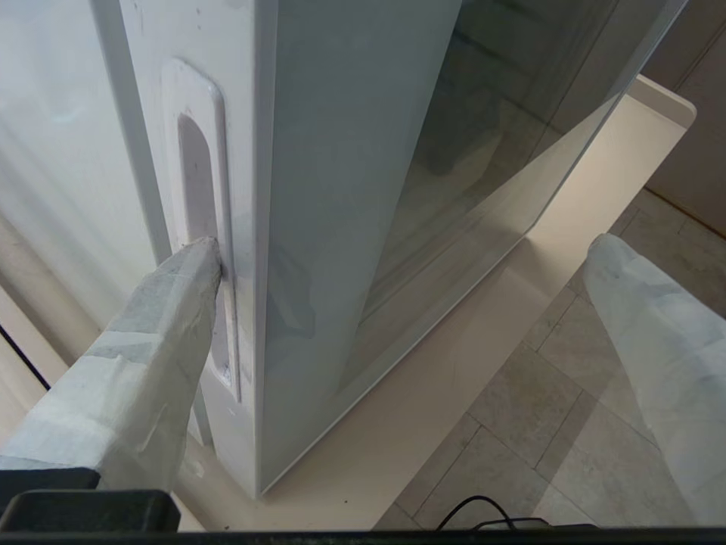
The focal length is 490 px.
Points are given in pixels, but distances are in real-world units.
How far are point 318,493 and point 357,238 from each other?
0.247 m

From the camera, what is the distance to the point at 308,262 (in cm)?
15.1

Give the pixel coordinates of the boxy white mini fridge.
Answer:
[184,98]

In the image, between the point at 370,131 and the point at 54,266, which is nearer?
the point at 370,131

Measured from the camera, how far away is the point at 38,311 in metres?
0.393

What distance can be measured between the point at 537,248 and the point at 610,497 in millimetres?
1183

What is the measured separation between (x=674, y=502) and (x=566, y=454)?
34.0 cm

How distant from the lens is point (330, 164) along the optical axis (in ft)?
0.407

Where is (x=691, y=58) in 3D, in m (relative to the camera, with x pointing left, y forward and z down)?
(-1.269, 1.883, -0.825)

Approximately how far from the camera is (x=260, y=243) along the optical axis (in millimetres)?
124

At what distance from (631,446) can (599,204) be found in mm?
1196

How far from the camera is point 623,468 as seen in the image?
143.1 cm

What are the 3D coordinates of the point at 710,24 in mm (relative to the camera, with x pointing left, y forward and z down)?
(-1267, 1780, -903)

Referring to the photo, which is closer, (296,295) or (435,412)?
(296,295)

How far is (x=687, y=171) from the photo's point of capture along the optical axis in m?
2.147

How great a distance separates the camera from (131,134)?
0.138 meters

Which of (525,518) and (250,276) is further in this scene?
(525,518)

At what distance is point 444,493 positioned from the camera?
124.1 centimetres
